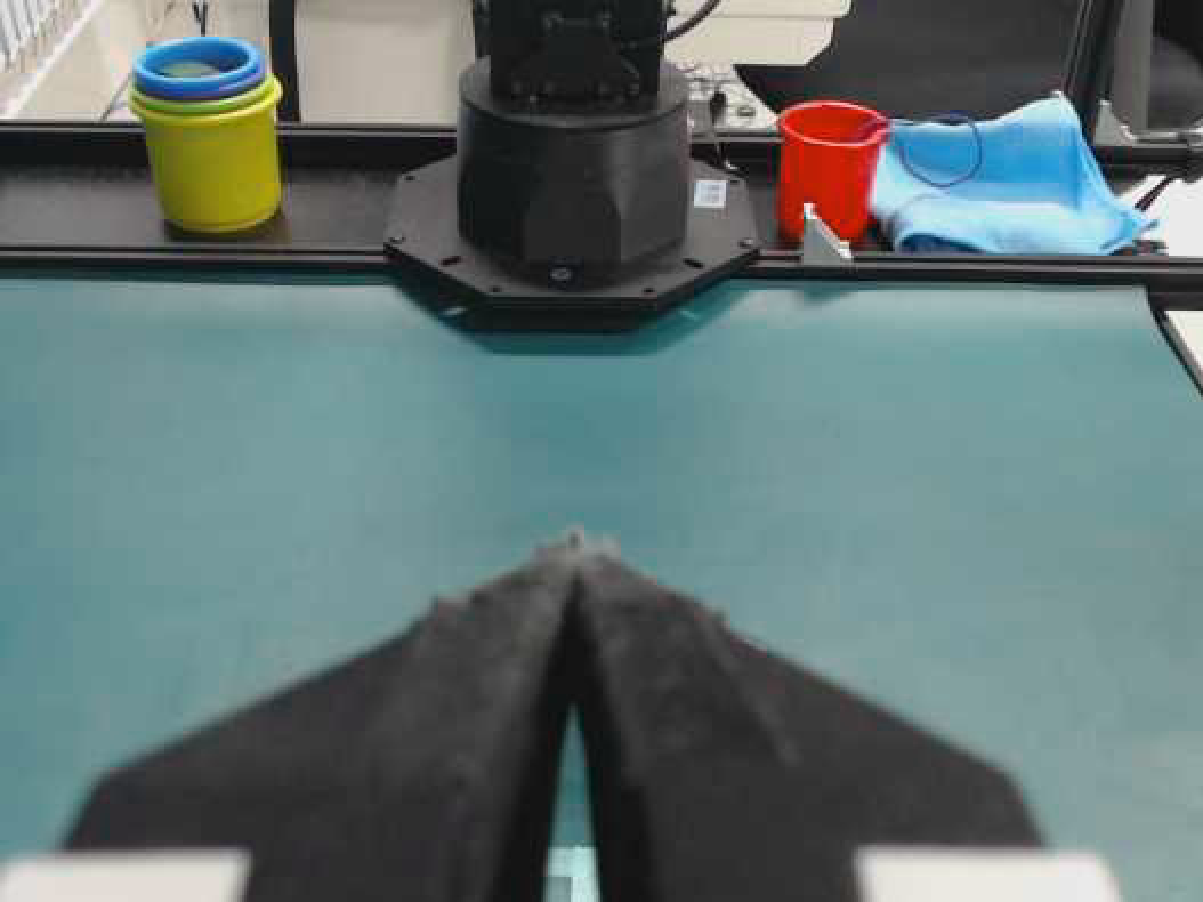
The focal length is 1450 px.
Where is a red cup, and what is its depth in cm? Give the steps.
Position in the image: (829, 165)
Edges: (779, 171), (873, 171)
Span in the image = 873 - 779 = 94 px
Actual span ~ 5.7 cm
Distance = focal length * actual span / span in the image = 1450 * 5.7 / 94 = 87.9 cm
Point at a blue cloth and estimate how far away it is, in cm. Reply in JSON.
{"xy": [1003, 176], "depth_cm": 95.8}
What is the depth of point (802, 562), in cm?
61.0
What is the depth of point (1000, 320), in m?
0.82
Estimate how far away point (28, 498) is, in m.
0.64
